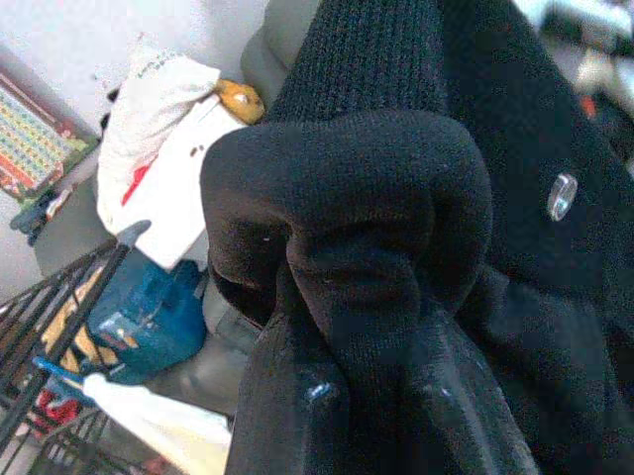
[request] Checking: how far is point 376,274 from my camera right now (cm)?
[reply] 6.4 cm
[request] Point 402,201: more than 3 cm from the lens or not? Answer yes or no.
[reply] yes
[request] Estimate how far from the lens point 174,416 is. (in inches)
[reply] 20.7 in
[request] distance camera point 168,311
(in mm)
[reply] 942 mm
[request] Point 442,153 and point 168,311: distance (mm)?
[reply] 976 mm
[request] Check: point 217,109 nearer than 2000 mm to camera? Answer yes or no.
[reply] yes
